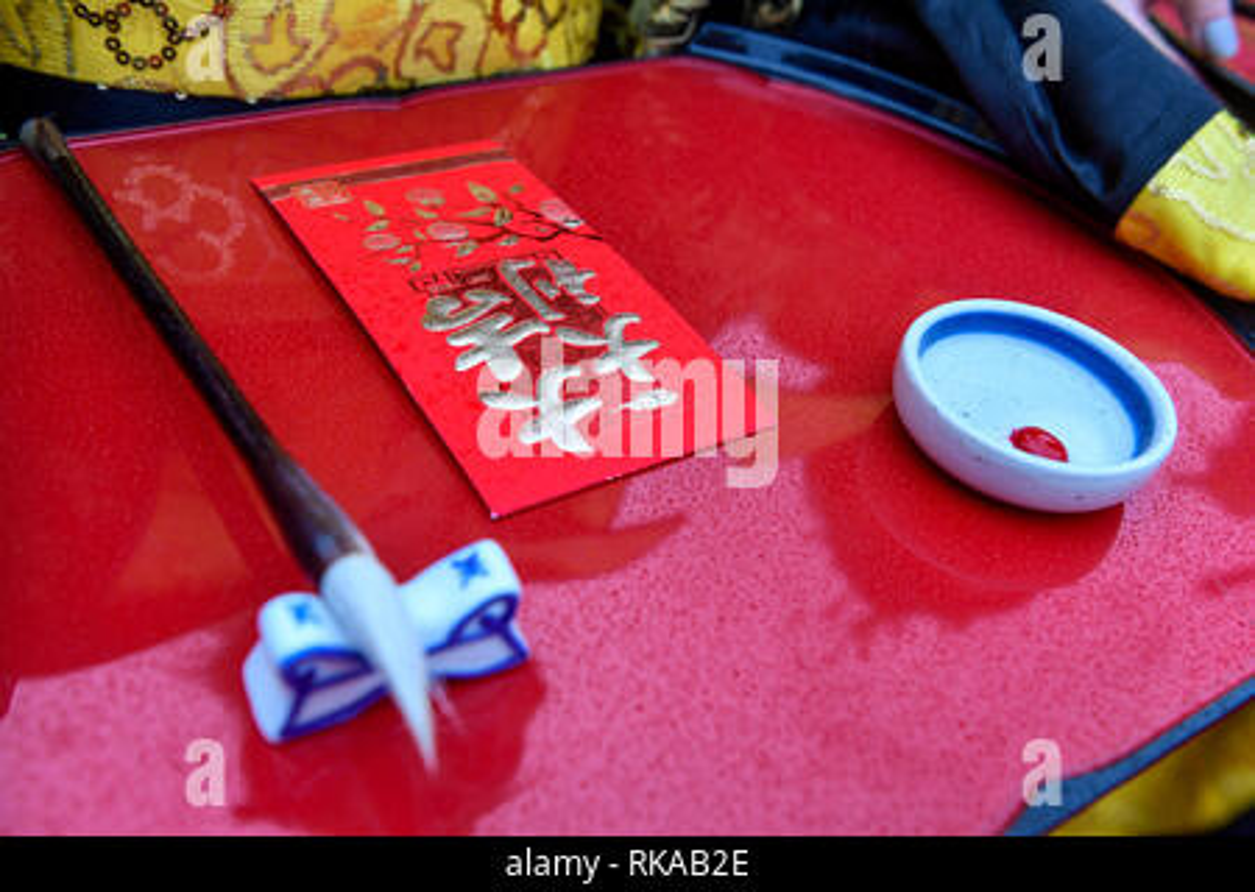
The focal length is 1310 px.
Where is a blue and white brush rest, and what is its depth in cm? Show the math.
Pixel: (341, 673)
Edge pixels: (246, 689), (520, 592)
Apparent size = √((520 − 246)² + (689 − 592)²) = 291 px
Physical size ≈ 6.2 cm
Distance = focal length × physical size / apparent size = 1310 × 6.2 / 291 = 27.9 cm
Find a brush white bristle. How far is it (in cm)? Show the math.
Pixel: (383, 639)
Edge pixels: (347, 556), (436, 765)
Apparent size = √((436 − 347)² + (765 − 556)²) = 227 px
Physical size ≈ 4.6 cm
Distance = focal length × physical size / apparent size = 1310 × 4.6 / 227 = 26.5 cm
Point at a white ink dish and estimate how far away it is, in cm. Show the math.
Pixel: (1030, 405)
Edge pixels: (899, 355), (1167, 455)
Apparent size = √((1167 − 899)² + (455 − 355)²) = 286 px
Physical size ≈ 8.0 cm
Distance = focal length × physical size / apparent size = 1310 × 8.0 / 286 = 36.6 cm
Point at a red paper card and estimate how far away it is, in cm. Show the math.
Pixel: (511, 321)
Edge pixels: (299, 171), (695, 450)
Apparent size = √((695 − 299)² + (450 − 171)²) = 484 px
Physical size ≈ 14.5 cm
Distance = focal length × physical size / apparent size = 1310 × 14.5 / 484 = 39.2 cm
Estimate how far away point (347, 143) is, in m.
0.484
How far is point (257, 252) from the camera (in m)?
0.416
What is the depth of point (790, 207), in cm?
48.5
